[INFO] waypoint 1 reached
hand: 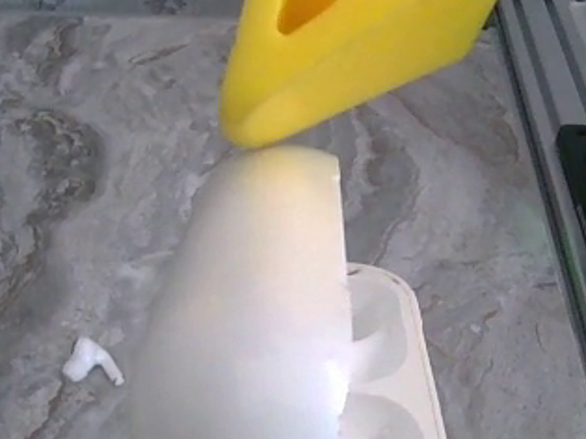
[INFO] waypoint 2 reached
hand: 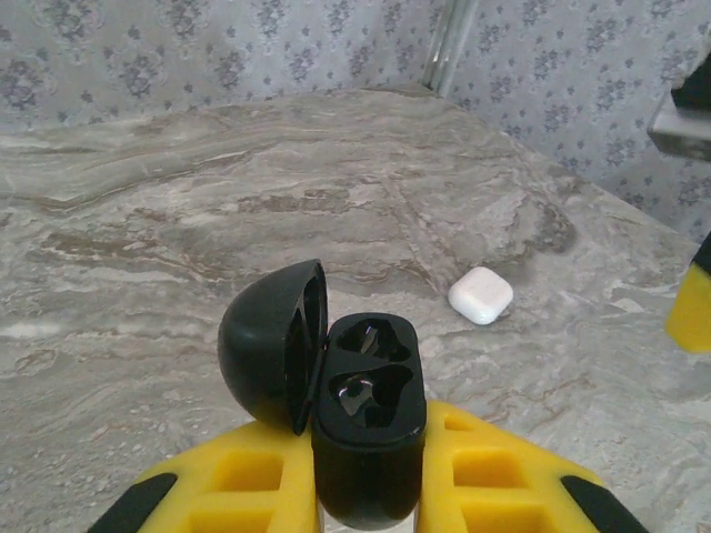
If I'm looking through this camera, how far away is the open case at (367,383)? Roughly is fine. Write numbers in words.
Eighty-six millimetres.
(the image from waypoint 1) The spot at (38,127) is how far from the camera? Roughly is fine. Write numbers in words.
Five hundred twenty-one millimetres.
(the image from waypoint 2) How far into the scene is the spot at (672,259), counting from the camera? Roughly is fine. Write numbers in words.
Five hundred twenty-one millimetres.
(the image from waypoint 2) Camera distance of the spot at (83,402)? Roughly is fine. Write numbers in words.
Two hundred fifty millimetres.
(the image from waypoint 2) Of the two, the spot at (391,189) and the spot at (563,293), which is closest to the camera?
The spot at (563,293).
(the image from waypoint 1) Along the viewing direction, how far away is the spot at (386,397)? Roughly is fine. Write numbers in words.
Seventy-eight millimetres.
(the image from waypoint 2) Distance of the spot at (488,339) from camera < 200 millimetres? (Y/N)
N.
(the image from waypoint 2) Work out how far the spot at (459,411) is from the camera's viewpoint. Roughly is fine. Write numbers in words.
Eighty-three millimetres.
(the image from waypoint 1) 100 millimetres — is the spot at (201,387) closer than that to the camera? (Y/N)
Y.
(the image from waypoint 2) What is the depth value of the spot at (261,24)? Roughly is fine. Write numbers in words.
Five hundred fifty-nine millimetres.
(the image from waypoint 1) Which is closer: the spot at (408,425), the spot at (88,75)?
The spot at (408,425).
